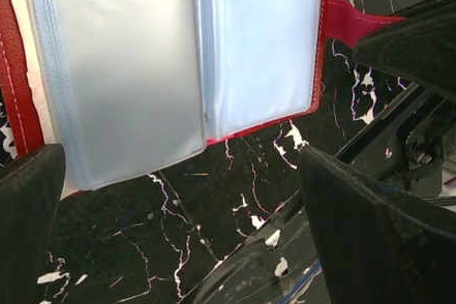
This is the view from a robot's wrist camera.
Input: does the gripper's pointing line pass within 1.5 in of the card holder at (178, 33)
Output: yep
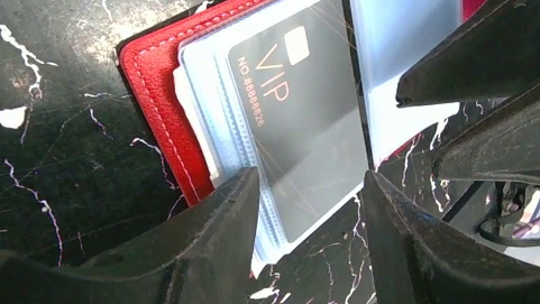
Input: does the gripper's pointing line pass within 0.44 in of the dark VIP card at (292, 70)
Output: nope
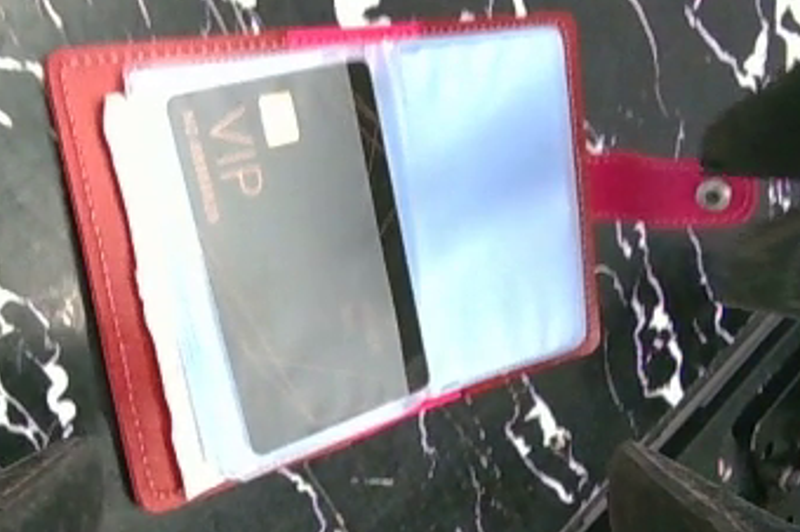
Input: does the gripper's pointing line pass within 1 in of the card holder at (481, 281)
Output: nope
